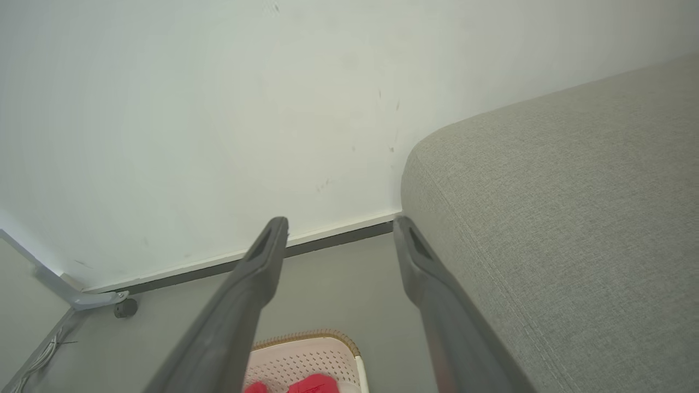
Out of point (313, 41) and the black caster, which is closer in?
Checking point (313, 41) against the black caster, the one with less depth is point (313, 41).
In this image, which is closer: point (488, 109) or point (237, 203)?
Point (488, 109) and point (237, 203) differ in depth, and the closer of them is point (488, 109).
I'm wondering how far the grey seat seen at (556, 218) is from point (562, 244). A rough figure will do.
The direct distance between point (562, 244) and the grey seat seen at (556, 218) works out to 3 cm.
